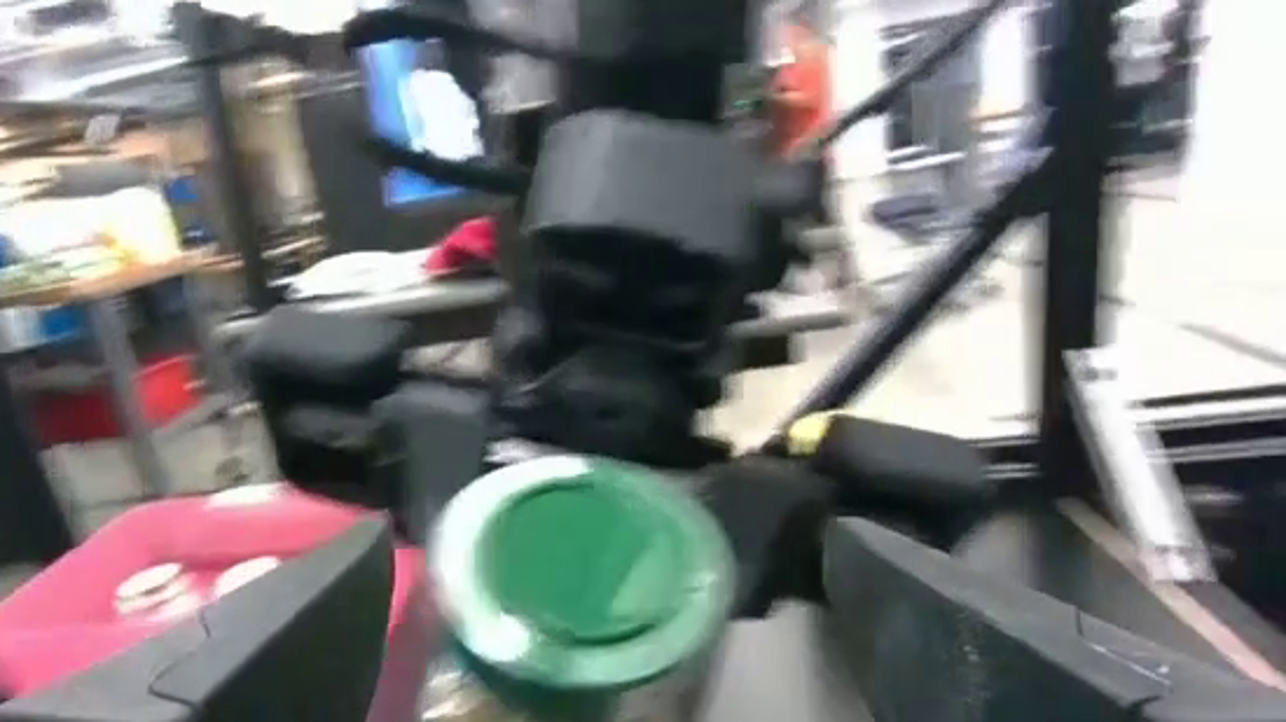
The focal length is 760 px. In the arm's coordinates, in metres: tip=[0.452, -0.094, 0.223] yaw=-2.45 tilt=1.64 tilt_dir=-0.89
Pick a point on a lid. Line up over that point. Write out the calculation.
Lid: pixel (581, 550)
Where the gripper would land: (622, 614)
Offset right in the image ≈ -0.004 m
Offset up in the image ≈ 0.009 m
Image right, in the arm's axes = (cos(yaw), sin(yaw)) = (cos(-2.45), sin(-2.45)) = (-0.770, -0.638)
Image up, in the arm's axes = (-sin(yaw), cos(yaw)) = (0.638, -0.770)
Move = offset right * image right + offset up * image up = -0.004 * (-0.770, -0.638) + 0.009 * (0.638, -0.770) = (0.009, -0.004) m
Goal = tip + move = (0.452, -0.094) + (0.009, -0.004) = (0.461, -0.098) m
Distance to move = sqrt(0.009^2 + (-0.004)^2) = 0.010 m
Already lined up (within 0.02 m)? 0.010 < 0.02, so yes
